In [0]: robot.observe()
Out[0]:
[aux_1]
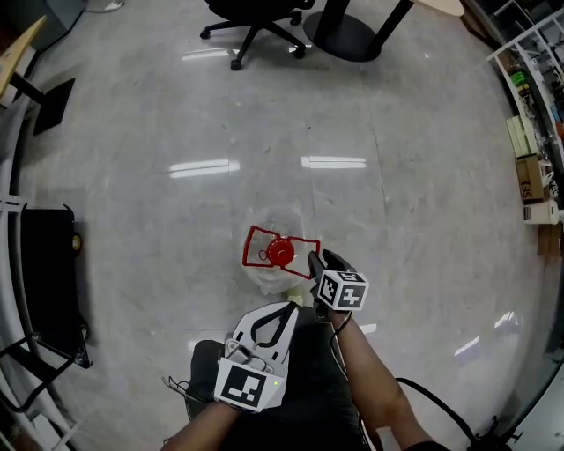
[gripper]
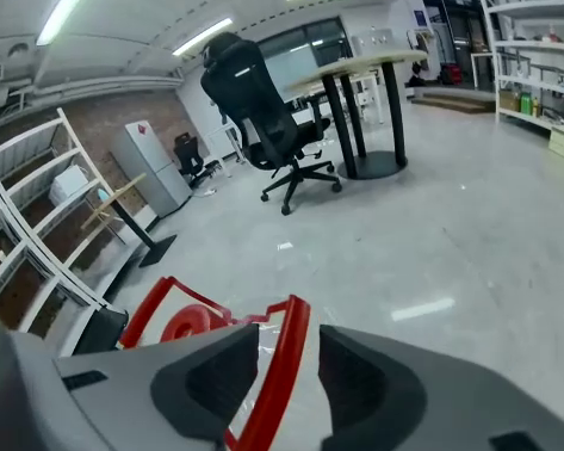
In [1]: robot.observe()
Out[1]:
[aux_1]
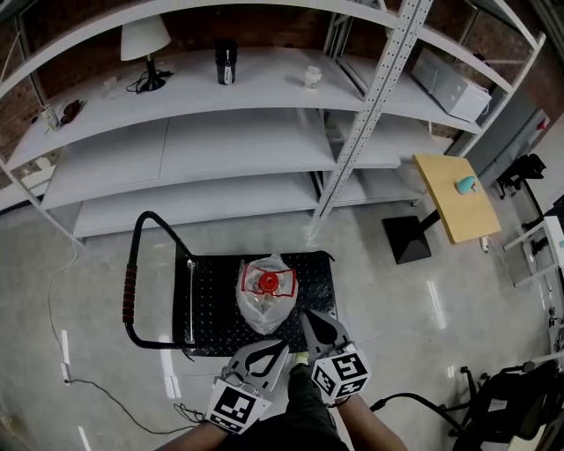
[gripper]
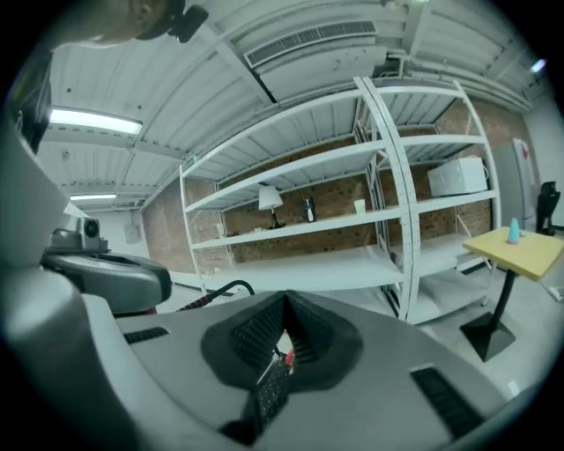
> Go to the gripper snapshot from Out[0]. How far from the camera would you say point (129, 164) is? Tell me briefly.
Its depth is about 2.28 m.
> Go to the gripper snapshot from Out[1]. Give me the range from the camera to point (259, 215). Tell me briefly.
It's about 1.75 m away.
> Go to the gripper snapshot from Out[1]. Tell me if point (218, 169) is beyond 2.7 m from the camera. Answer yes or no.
No.
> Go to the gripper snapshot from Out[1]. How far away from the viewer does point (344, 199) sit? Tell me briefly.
The camera is 1.37 m from point (344, 199).
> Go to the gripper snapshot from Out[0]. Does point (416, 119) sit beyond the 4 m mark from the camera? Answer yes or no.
No.
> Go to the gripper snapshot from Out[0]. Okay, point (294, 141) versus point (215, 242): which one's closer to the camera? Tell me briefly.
Pretty sure it's point (294, 141).
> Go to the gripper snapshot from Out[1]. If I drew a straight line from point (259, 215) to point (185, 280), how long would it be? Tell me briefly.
Estimated: 2.67 m.
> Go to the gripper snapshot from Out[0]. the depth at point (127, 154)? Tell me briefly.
Point (127, 154) sits about 2.18 m away.
